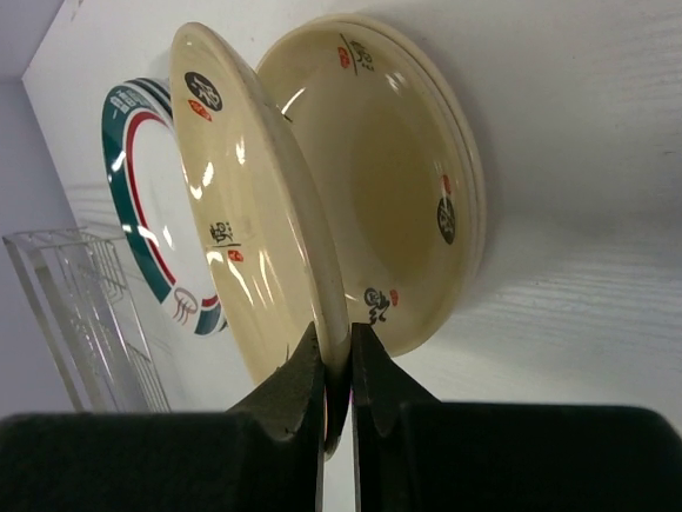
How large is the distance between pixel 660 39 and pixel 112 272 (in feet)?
2.49

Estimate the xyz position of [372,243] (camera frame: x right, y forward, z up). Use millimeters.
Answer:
(15, 222, 6)

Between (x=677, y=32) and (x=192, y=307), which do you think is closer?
(x=677, y=32)

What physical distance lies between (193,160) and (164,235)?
0.23 meters

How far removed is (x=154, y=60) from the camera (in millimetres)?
364

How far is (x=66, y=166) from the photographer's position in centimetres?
73.4

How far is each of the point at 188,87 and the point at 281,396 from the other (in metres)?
0.14

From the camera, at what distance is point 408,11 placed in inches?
7.10

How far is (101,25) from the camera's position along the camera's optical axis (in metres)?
0.42

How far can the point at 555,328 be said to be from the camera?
178 millimetres

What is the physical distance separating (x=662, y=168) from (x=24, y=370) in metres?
0.99

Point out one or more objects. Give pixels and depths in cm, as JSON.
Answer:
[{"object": "teal-rimmed plate", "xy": [144, 199], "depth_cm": 41.7}, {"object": "tan plate", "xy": [256, 210], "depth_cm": 20.6}]

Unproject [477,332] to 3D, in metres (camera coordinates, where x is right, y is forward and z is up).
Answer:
(0.062, 0.208, -0.035)

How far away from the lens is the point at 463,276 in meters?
0.18

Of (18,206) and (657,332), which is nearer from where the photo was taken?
(657,332)

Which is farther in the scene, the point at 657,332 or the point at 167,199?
the point at 167,199

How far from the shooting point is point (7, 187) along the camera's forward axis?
2.575 feet

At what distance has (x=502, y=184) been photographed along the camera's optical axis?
0.574 ft
